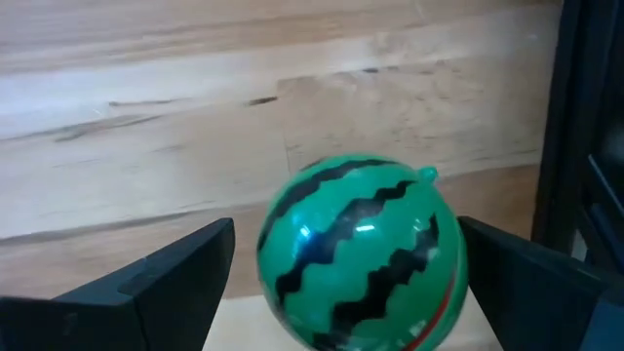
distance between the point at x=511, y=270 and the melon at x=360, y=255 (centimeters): 3.9
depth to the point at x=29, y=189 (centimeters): 11.7
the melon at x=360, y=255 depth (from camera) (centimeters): 7.2
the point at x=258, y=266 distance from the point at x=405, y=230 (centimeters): 4.0
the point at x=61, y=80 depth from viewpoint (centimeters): 10.5
